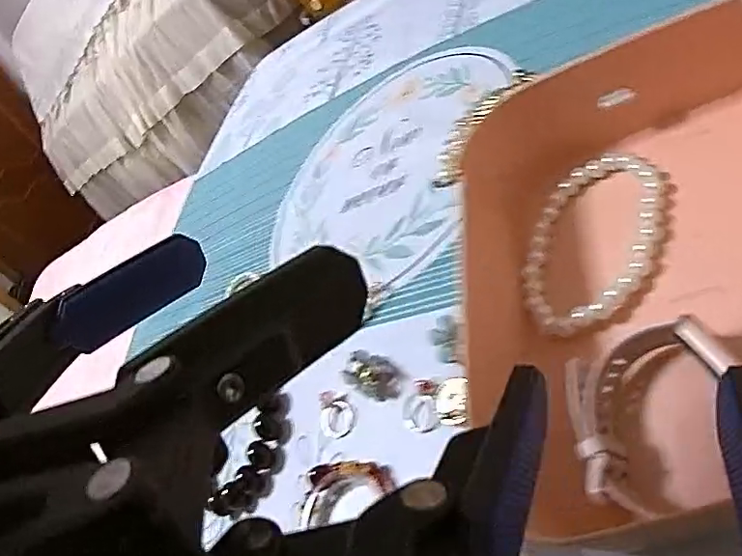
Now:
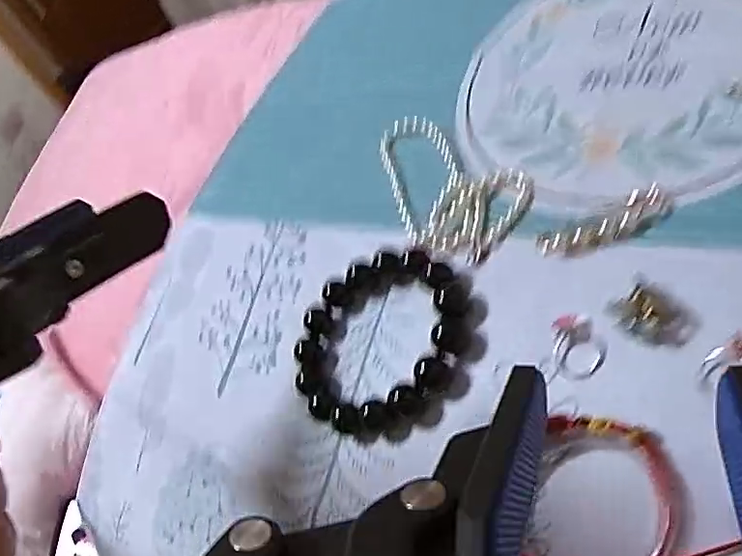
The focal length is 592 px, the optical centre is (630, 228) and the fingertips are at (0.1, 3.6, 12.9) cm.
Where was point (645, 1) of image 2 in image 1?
[387, 124]
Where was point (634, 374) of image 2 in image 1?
[372, 424]
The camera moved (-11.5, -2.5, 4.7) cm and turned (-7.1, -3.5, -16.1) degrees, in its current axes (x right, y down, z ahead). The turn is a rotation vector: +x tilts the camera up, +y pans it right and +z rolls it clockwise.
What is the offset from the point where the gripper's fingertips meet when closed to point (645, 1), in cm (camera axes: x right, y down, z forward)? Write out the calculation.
Match in image 1: (387, 124)
Lens distortion: too large to triangulate
Estimated depth ≈ 31.0 cm
Right of the camera ≈ 0.8 cm
Down from the camera ≈ -12.6 cm
From the fingertips = (right, down, depth) − fingertips = (0.8, -12.6, 31.0) − (0.1, 3.6, 12.9) = (0.7, -16.2, 18.1) cm
Would the fingertips close on that exact spot? no
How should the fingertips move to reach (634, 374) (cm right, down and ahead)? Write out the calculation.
Match in image 1: (372, 424)
Lens distortion: too large to triangulate
Estimated depth ≈ 19.6 cm
Right of the camera = (x − centre x) × depth ÷ focal length = (634 − 630) × 19.6 ÷ 592 = 0.1 cm
Down from the camera = (y − centre y) × depth ÷ focal length = (374 − 228) × 19.6 ÷ 592 = 4.8 cm
From the fingertips = (right, down, depth) − fingertips = (0.1, 4.8, 19.6) − (0.1, 3.6, 12.9) = (0.0, 1.2, 6.7) cm
Would the fingertips close on that exact spot? no
